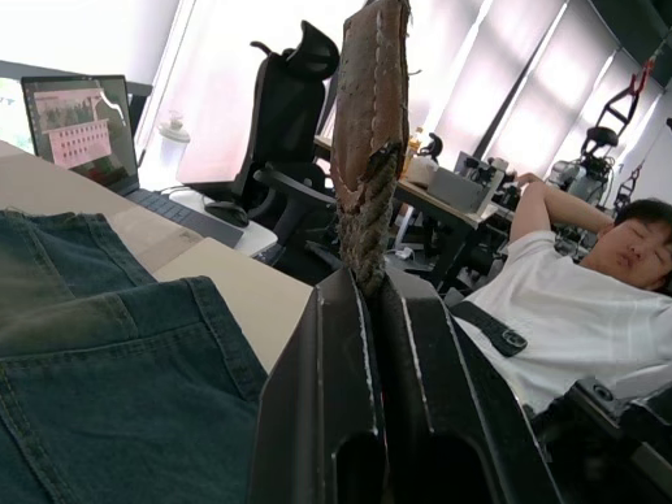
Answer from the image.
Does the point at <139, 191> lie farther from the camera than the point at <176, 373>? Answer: yes
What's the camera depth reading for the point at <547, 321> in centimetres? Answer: 109.5
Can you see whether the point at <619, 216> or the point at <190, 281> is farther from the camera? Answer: point at <619, 216>
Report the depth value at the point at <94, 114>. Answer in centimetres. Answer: 86.6
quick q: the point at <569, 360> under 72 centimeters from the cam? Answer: no
